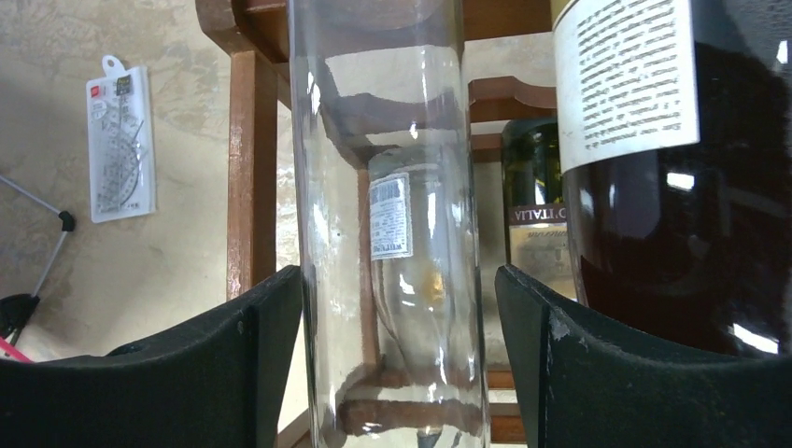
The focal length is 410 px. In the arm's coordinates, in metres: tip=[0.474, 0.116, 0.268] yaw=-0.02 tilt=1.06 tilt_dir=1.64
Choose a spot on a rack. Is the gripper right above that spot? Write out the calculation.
Rack: pixel (246, 23)
Spot straight below the gripper: (399, 272)
Error right in the image ~ -0.060 m
Error up in the image ~ 0.099 m
Image right, in the arm's axes = (cos(yaw), sin(yaw)) = (cos(-0.02), sin(-0.02)) = (1.000, -0.020)
Image up, in the arm's axes = (-sin(yaw), cos(yaw)) = (0.020, 1.000)
Move = error right * image right + error up * image up = -0.060 * (1.000, -0.020) + 0.099 * (0.020, 1.000) = (-0.058, 0.100) m
Goal = tip + move = (0.474, 0.116) + (-0.058, 0.100) = (0.416, 0.216) m
Distance to move = sqrt((-0.058)**2 + 0.100**2) = 0.116 m
Lined up (within 0.02 m)? 0.116 >= 0.02, so no
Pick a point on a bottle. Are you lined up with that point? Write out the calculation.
Bottle: pixel (671, 92)
Spot straight below the gripper: (399, 272)
Error right in the image ~ 0.072 m
Error up in the image ~ 0.037 m
Image right, in the arm's axes = (cos(yaw), sin(yaw)) = (cos(-0.02), sin(-0.02)) = (1.000, -0.020)
Image up, in the arm's axes = (-sin(yaw), cos(yaw)) = (0.020, 1.000)
Move = error right * image right + error up * image up = 0.072 * (1.000, -0.020) + 0.037 * (0.020, 1.000) = (0.073, 0.036) m
Goal = tip + move = (0.474, 0.116) + (0.073, 0.036) = (0.547, 0.152) m
Distance to move = sqrt(0.073**2 + 0.036**2) = 0.081 m
Lined up (within 0.02 m)? 0.081 >= 0.02, so no
